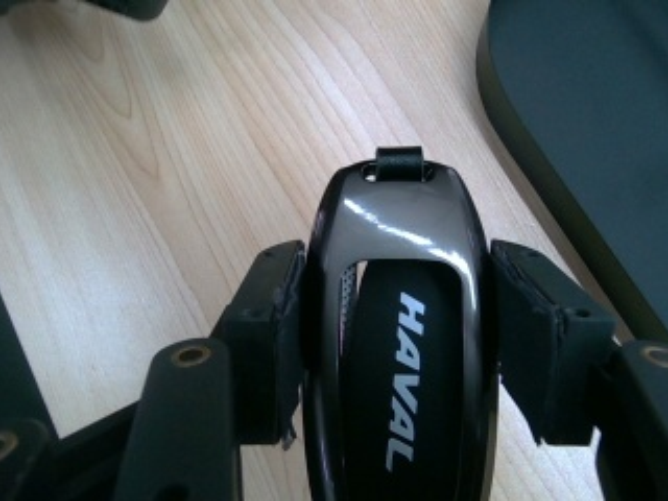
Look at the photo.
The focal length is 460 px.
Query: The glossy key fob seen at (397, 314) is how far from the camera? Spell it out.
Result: Three inches.
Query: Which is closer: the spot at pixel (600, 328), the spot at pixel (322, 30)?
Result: The spot at pixel (600, 328).
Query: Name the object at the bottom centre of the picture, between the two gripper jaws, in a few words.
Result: Haval car key fob
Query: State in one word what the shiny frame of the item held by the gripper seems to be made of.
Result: metal
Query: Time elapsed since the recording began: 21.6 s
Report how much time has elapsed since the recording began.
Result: 21.6 s
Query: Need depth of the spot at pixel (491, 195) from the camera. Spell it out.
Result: Nine inches.
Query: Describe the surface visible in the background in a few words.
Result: light wood-grain tabletop
